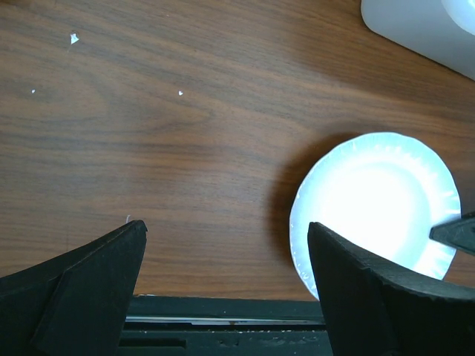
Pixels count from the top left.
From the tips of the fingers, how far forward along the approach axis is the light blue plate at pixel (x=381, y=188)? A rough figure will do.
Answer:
11 centimetres or so.
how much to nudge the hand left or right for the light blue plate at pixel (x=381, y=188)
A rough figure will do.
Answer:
15 centimetres right, more or less.
